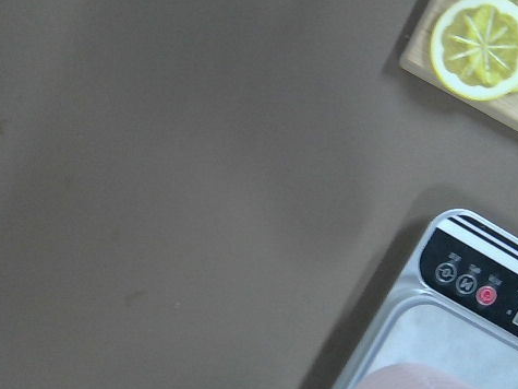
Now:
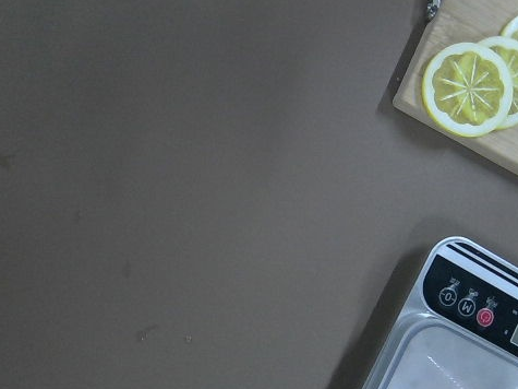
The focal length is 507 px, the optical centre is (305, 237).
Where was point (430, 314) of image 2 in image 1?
[424, 290]
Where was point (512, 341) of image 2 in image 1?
[514, 321]
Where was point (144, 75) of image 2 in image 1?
[134, 33]
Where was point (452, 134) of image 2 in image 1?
[461, 97]
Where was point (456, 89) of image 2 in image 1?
[468, 47]
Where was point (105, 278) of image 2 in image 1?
[97, 239]
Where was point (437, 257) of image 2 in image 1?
[437, 230]
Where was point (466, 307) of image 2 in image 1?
[465, 284]
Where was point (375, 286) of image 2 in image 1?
[372, 258]
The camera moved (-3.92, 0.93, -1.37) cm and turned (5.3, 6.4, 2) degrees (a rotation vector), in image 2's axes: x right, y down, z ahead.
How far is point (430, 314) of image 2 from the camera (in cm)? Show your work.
In image 1: (424, 290)
Lens distortion: small
Without the rotation = (424, 290) rotated by (-5.3, -6.4, -2) degrees = (369, 333)
Shift in x = 369 - 430 = -61 px
Pixels from centre = 369 - 305 = 64 px
Depth = (focal length · move right - pixels from centre · move ahead) / shift = (507 · (-3.92) - 64 · (-1.37)) / (-61) = (-1987.44 - (-87.68)) / (-61) = -1899.76 / (-61) = 31.1 cm
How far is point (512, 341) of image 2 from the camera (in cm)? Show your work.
In image 1: (514, 321)
Lens distortion: small
Without the rotation = (514, 321) rotated by (-5.3, -6.4, -2) degrees = (457, 360)
Shift in x = 457 - 512 = -55 px
Pixels from centre = 457 - 305 = 152 px
Depth = (focal length · move right - pixels from centre · move ahead) / shift = (507 · (-3.92) - 152 · (-1.37)) / (-55) = (-1987.44 - (-208.24)) / (-55) = -1779.2 / (-55) = 32.3 cm
